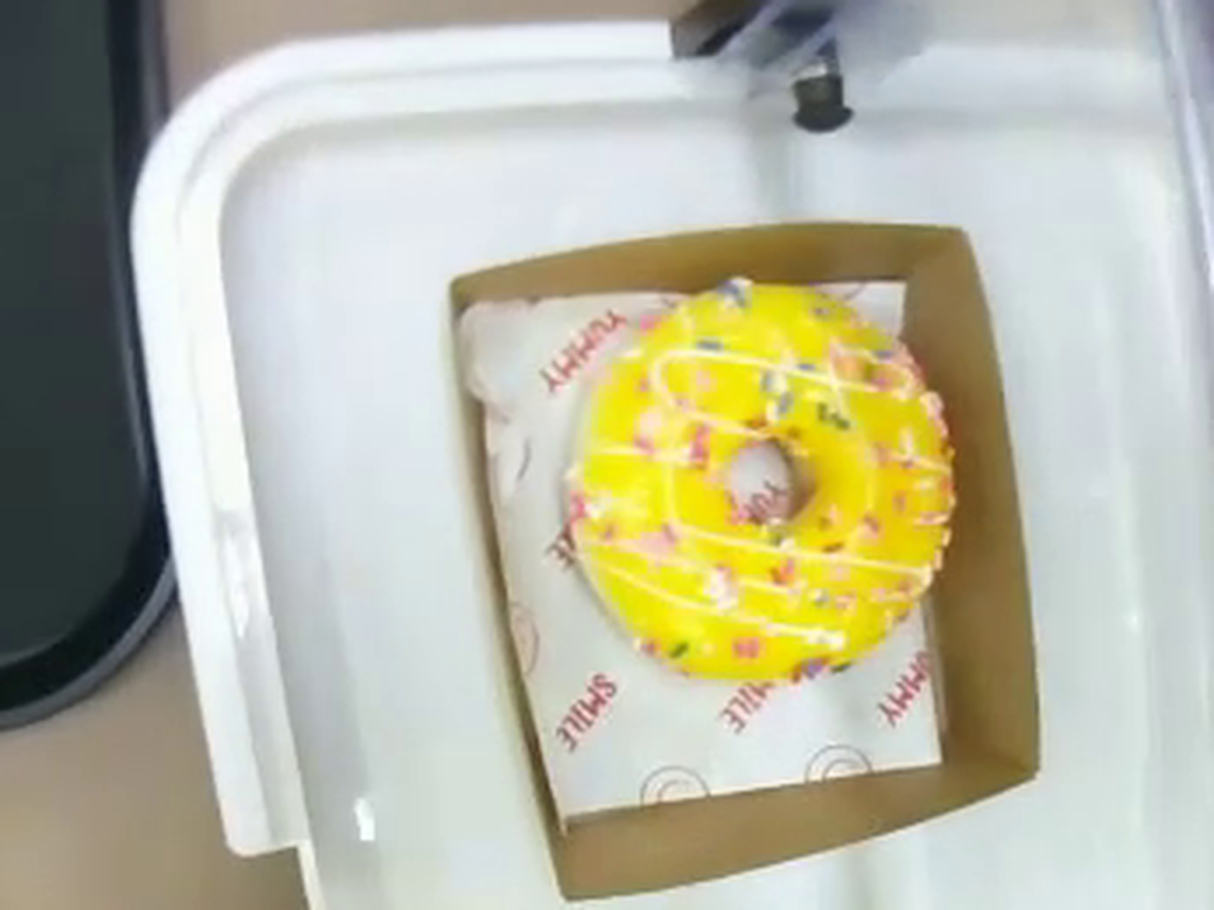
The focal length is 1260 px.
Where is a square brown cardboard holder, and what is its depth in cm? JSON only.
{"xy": [655, 845], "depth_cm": 30.3}
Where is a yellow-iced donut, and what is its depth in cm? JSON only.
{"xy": [732, 596], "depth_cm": 28.3}
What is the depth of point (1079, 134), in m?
0.338
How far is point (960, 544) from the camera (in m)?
0.319
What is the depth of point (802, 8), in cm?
23.9
